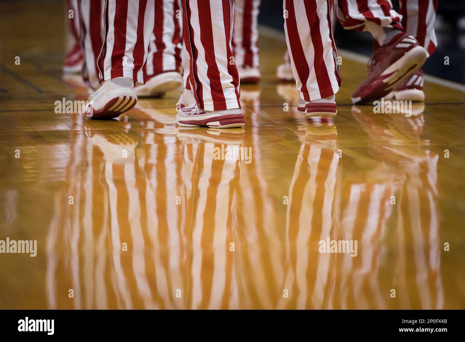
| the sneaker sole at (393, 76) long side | 1.0 feet |
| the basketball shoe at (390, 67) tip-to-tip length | 1.0 feet |
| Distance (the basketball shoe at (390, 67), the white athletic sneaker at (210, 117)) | 2.3 feet |
